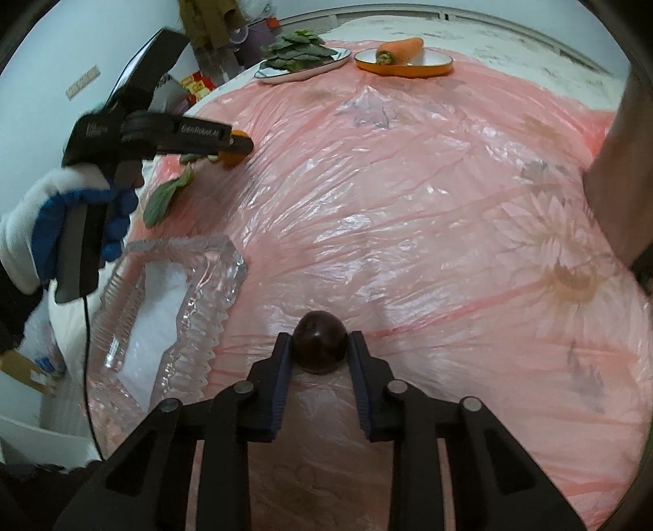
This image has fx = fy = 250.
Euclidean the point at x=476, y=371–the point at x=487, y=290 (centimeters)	4.4
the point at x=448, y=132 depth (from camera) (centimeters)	18.3
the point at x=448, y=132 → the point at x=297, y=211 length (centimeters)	15.9
